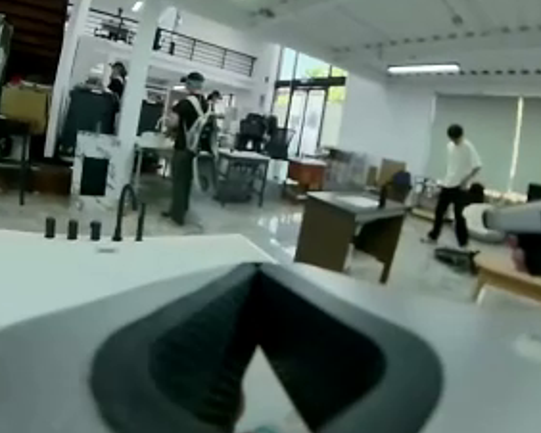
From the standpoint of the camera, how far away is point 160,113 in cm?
355.6

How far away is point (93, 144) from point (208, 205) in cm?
174.6

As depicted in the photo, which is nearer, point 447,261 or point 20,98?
point 20,98

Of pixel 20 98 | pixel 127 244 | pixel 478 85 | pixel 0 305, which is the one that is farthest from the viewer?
pixel 478 85

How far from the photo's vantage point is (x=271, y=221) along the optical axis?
3.87 m

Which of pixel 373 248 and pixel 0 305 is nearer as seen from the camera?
pixel 0 305

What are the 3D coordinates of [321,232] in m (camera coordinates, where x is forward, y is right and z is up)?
(2.223, 0.378, -0.127)

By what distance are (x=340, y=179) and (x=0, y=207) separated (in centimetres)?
576.3

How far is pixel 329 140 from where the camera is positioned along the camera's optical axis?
18.562 ft

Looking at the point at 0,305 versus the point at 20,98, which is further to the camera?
the point at 20,98

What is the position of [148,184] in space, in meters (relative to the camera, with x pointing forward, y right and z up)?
(3.974, -1.745, 0.396)

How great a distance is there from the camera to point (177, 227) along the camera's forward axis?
305.8 centimetres

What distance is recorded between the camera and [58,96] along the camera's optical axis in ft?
9.15

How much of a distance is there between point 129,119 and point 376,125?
481.8cm

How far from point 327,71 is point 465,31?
280.5 centimetres

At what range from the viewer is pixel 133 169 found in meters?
3.34

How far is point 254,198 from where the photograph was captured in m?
4.74

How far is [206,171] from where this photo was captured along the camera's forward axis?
10.537 feet

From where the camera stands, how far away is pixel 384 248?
2.64 m

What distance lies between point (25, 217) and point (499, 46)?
560.5cm

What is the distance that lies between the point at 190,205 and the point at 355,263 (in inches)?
83.81

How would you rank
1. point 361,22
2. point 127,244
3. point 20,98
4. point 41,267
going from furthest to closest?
point 361,22, point 20,98, point 127,244, point 41,267

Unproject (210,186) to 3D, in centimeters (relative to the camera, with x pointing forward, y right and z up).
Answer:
(326.6, -68.3, 32.2)
